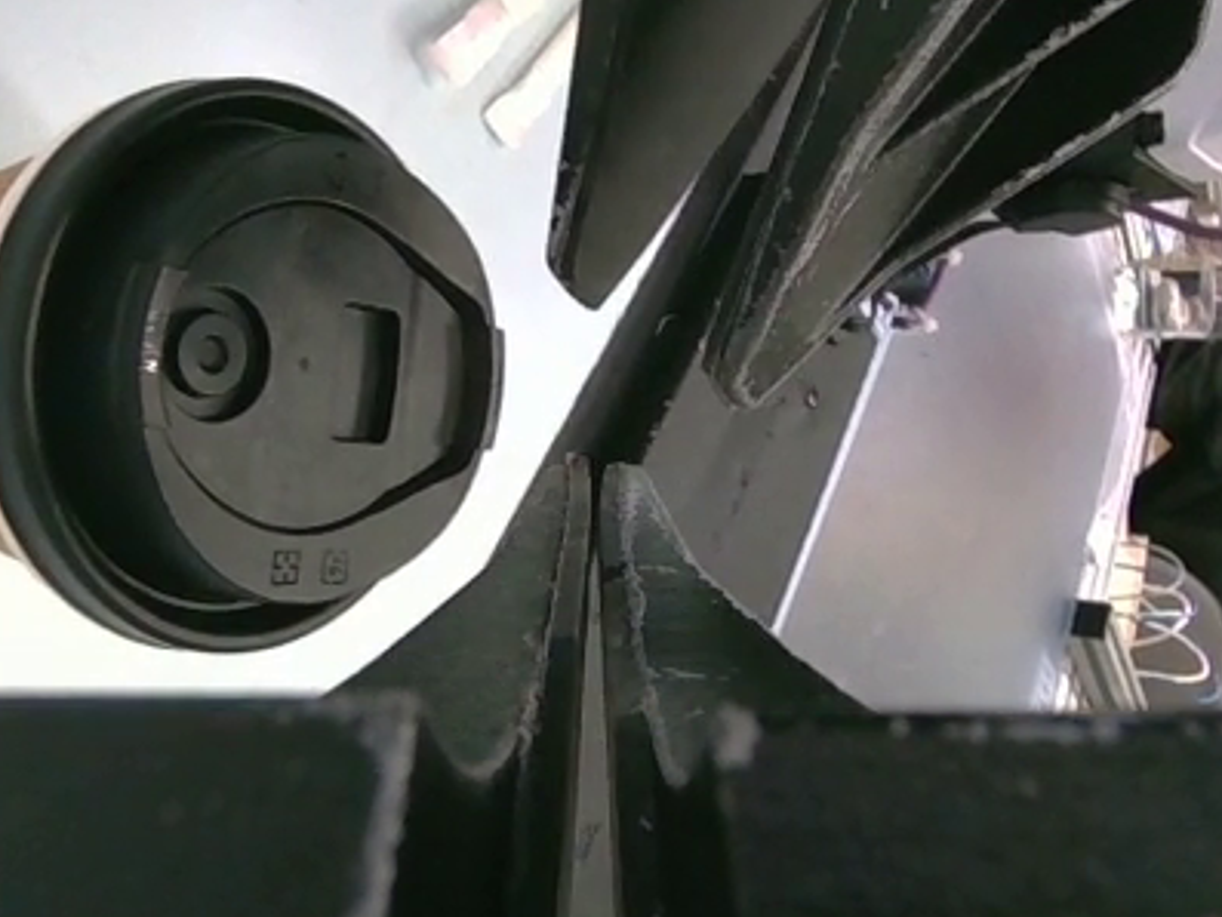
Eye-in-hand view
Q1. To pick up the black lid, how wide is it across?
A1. 7.9 centimeters.

